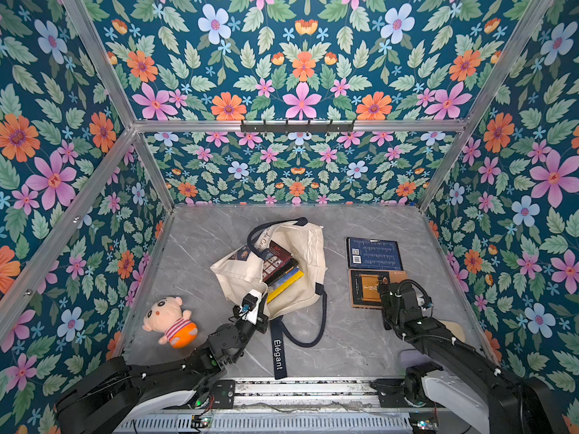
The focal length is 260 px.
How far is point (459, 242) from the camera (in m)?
1.029
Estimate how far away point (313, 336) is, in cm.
86.3
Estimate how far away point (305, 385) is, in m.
0.773
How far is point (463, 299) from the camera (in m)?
0.992
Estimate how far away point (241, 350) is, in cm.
67.5
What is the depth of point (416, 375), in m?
0.658
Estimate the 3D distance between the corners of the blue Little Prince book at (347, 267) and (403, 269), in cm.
20.6
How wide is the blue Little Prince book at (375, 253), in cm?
12.7
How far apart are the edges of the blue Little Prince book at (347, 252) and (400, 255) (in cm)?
20.6
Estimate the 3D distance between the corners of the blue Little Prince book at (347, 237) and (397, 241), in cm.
20.4
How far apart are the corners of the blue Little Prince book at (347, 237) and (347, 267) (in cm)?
12.7
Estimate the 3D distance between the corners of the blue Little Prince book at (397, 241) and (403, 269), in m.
0.125
